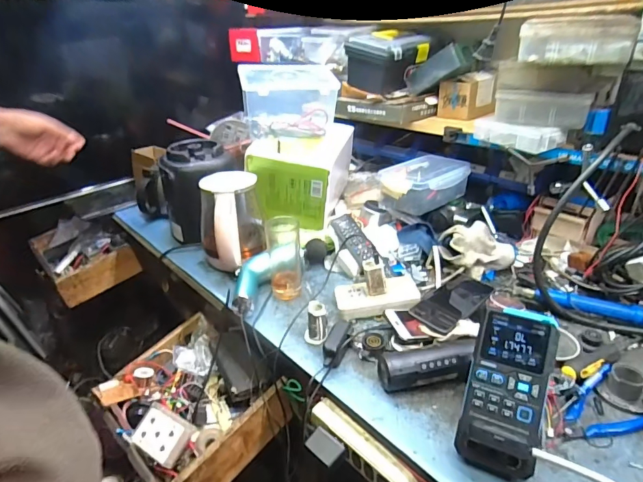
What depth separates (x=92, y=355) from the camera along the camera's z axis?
152.7 cm

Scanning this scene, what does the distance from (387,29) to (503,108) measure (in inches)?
19.15

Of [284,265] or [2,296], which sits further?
[2,296]

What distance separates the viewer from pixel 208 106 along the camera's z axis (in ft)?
5.748

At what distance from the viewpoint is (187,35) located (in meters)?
1.689

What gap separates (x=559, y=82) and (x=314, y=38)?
71.1 centimetres

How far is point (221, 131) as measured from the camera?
1.373m

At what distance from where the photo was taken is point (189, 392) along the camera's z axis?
75.7 centimetres

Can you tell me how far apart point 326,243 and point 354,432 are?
0.427 metres

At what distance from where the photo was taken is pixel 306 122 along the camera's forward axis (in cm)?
101.6

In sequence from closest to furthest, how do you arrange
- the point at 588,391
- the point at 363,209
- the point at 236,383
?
the point at 588,391
the point at 236,383
the point at 363,209

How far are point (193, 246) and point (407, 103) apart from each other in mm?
620

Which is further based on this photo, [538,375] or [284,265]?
[284,265]

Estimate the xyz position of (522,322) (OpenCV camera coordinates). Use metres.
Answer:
(0.242, 0.098, 0.491)

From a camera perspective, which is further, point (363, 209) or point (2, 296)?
point (2, 296)

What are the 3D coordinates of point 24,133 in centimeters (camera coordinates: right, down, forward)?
(-57.4, -20.9, 79.3)

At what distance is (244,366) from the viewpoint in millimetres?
724

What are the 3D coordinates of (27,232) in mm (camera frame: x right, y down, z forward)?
(-1156, -34, 1610)

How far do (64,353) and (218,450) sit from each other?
1361mm

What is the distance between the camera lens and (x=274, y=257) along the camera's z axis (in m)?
0.821

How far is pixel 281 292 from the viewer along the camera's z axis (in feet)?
2.636

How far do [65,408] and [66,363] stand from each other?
185.5 centimetres

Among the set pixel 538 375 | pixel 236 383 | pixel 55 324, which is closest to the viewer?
pixel 538 375
